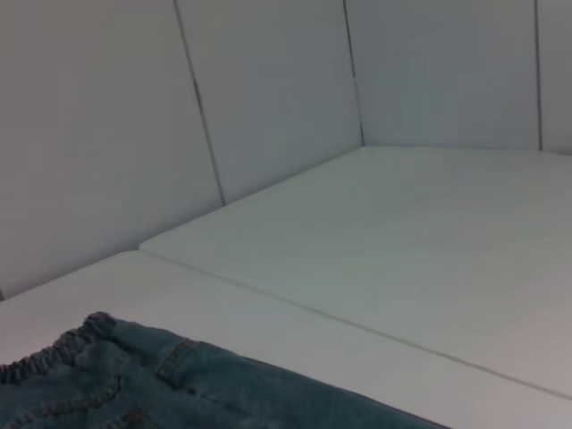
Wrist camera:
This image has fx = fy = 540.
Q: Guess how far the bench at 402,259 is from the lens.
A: Approximately 64.8cm.
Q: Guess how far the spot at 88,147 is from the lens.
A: Approximately 81.5cm.
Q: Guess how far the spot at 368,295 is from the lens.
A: Approximately 57.8cm.
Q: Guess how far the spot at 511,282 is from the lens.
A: Approximately 55.1cm.
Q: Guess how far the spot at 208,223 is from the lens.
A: Approximately 91.8cm.
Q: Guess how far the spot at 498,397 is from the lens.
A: Approximately 39.8cm.
